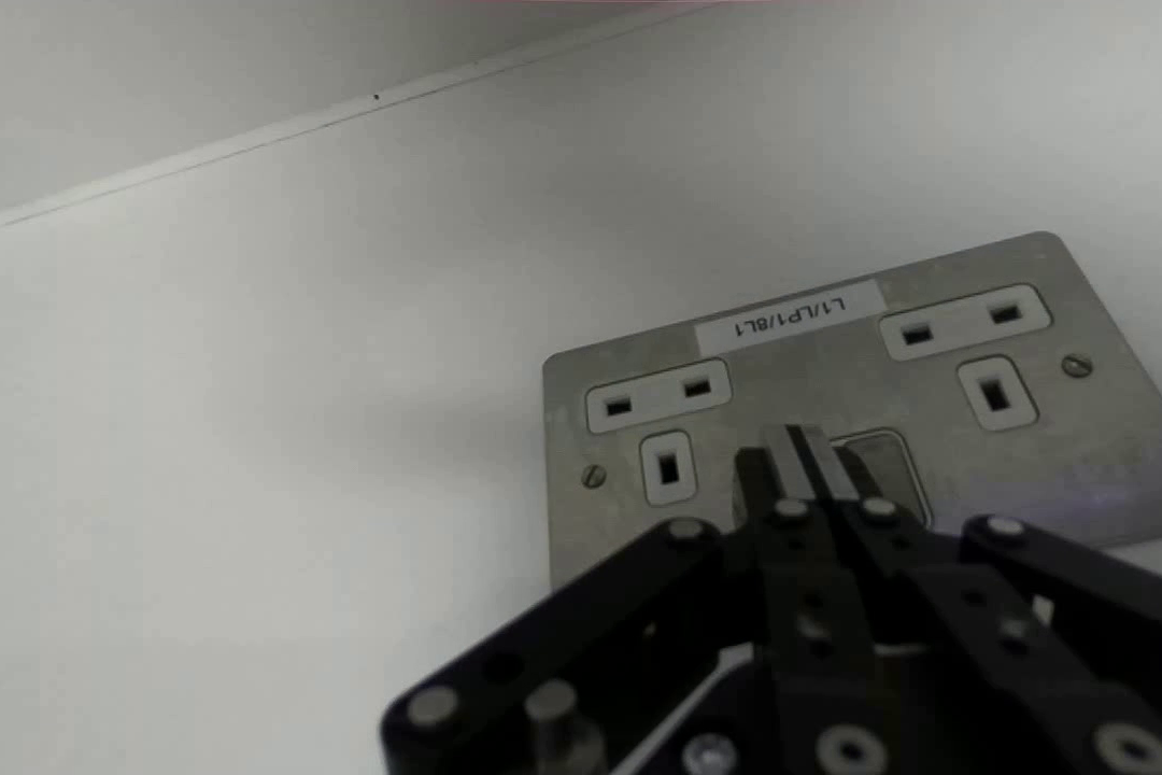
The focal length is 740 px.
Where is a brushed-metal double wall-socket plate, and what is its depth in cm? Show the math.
Location: (811, 378)
Edge pixels: (545, 426), (1155, 384)
Span in the image = √((1155 − 545)² + (426 − 384)²) = 611 px
Real span ≈ 14.8 cm
Depth = focal length × real span / span in the image = 740 × 14.8 / 611 = 17.9 cm
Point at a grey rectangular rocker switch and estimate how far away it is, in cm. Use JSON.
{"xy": [892, 465], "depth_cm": 17.2}
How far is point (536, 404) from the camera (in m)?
0.209
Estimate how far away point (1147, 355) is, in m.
0.173
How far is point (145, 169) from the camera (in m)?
0.330
